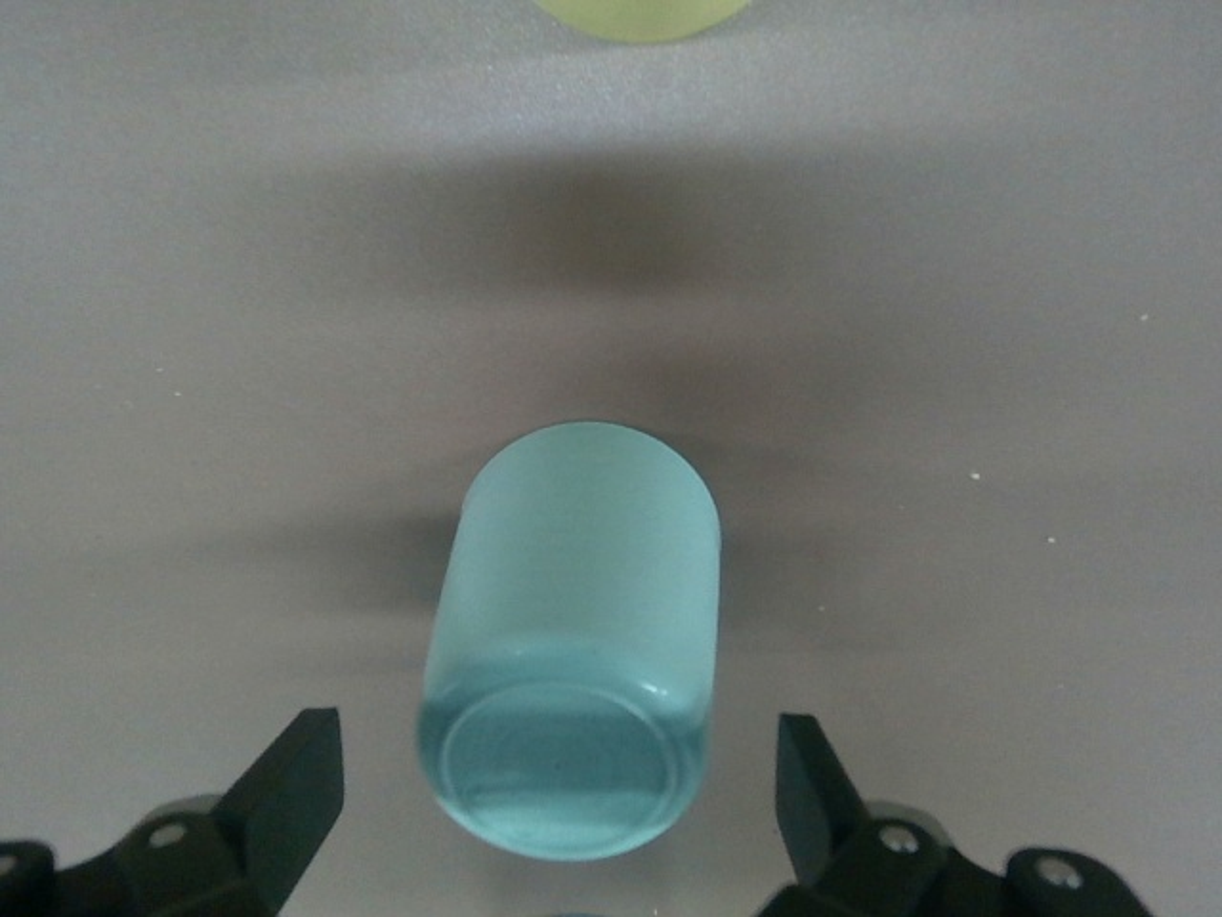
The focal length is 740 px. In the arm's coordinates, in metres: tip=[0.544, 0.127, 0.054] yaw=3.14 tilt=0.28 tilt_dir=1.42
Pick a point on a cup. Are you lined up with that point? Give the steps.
Cup: at (575, 633)
Where the gripper would land: (567, 730)
Error right in the picture ≈ 0.005 m
Error up in the picture ≈ 0.041 m
Picture right, in the arm's axes = (cos(yaw), sin(yaw)) = (cos(3.14), sin(3.14)) = (-1.000, 0.002)
Picture up, in the arm's axes = (-sin(yaw), cos(yaw)) = (-0.002, -1.000)
Move = error right × picture right + error up × picture up = 0.005 × (-1.000, 0.002) + 0.041 × (-0.002, -1.000) = (-0.005, -0.041) m
New position = tip + move = (0.544, 0.127) + (-0.005, -0.041) = (0.539, 0.086) m
Distance to move = √((-0.005)² + (-0.041)²) = 0.041 m
Lined up (within 0.02 m)? 0.041 ≥ 0.02, so no
